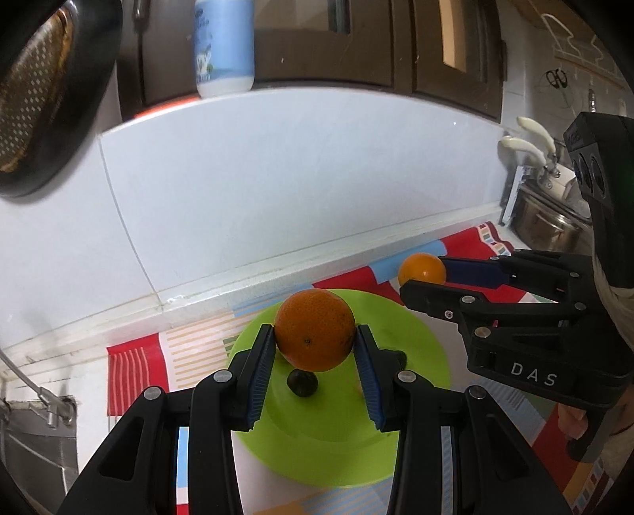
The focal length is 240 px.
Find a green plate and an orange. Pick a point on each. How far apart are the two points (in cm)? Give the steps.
Green plate: pixel (322, 439), depth ~ 17.2 cm
Orange: pixel (316, 326), depth ~ 9.9 cm
Difference across the image ~ 12.3 cm
Depth difference = 17.2 - 9.9 = 7.3 cm
Total distance = sqrt(difference across the image**2 + depth difference**2) = sqrt(12.3**2 + 7.3**2) = 14.3 cm
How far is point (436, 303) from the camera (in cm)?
11.8
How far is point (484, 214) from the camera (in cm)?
43.0
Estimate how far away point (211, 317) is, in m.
0.268
